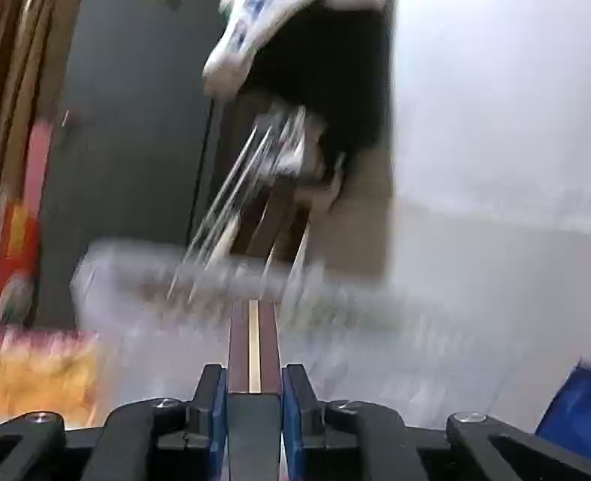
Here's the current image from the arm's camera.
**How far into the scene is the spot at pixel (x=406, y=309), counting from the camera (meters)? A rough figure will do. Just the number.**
0.48

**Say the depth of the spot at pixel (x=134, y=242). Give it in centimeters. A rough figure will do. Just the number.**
269

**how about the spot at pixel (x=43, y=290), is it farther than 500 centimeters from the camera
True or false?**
False.

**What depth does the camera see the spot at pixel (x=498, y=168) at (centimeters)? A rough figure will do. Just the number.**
109

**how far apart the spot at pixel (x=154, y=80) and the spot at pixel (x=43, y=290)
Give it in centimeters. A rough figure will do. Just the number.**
116

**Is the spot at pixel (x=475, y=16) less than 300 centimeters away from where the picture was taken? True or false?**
True.

